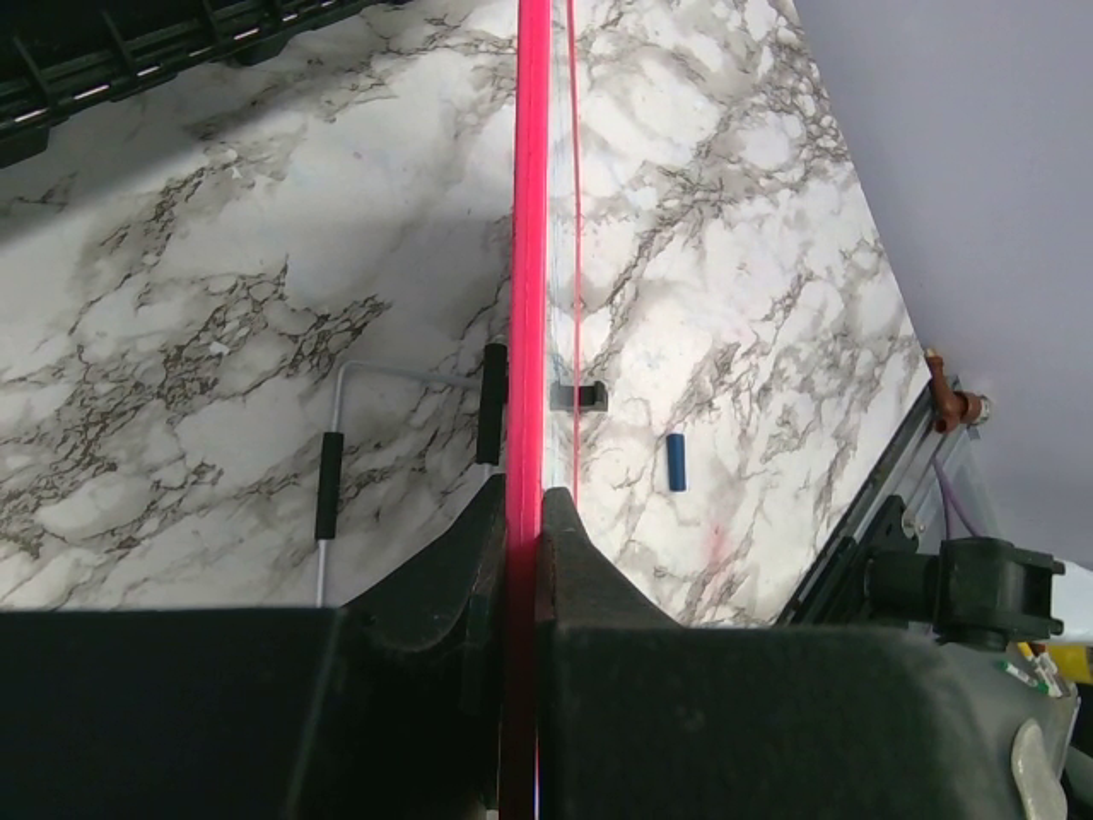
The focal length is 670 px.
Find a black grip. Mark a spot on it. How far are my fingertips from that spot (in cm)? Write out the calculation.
Where the fingertips would meet: pixel (522, 502), depth: about 14.9 cm
Black grip: pixel (332, 439), depth: about 33.8 cm
Forward = object depth - fingertip depth = 33.8 - 14.9 = 18.9 cm
Right of the fingertips: about -10.4 cm
Down from the fingertips: about -0.8 cm
Distance = sqrt(forward^2 + right^2 + down^2) = sqrt(18.9^2 + (-10.4)^2 + (-0.8)^2) = 21.6 cm
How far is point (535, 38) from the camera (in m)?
0.122
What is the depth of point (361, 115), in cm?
36.4
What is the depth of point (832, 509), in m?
0.624
